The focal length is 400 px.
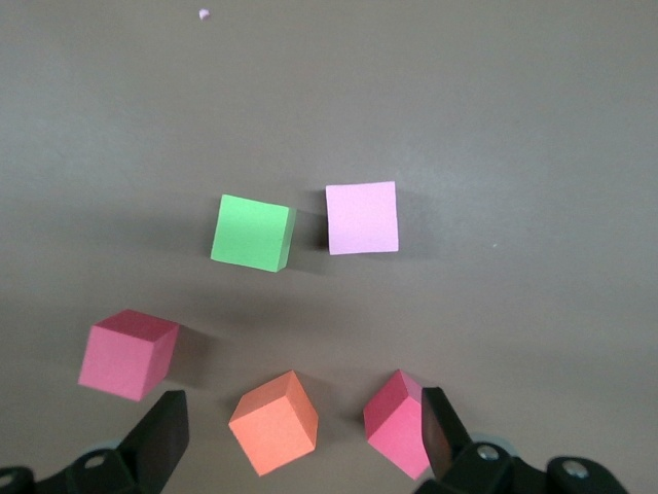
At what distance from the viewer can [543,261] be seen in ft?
1.315

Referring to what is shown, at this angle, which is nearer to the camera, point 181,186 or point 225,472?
point 181,186

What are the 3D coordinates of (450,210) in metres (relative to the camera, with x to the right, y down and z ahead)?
(0.120, -0.038, 0.400)

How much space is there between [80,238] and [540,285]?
479 mm

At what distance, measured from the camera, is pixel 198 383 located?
42.6cm

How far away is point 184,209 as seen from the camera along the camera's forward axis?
40.9 cm

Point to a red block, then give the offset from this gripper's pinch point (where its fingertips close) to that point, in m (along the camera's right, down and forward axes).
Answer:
(402,424), offset (0.074, 0.098, 0.191)

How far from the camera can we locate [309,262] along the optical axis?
410mm

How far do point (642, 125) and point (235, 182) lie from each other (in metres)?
0.406

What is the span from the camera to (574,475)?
0.302 feet

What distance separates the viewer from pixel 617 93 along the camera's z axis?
0.385 metres

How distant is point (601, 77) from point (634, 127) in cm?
5.8

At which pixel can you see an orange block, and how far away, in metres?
(275, 422), 0.364 metres

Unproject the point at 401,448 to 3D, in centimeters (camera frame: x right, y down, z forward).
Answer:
(6.3, 18.0, 35.6)

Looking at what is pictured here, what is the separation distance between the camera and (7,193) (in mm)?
413

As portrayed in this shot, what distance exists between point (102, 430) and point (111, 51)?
0.401m

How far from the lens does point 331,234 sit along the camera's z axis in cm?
33.9

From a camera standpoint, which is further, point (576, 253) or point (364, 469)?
point (364, 469)
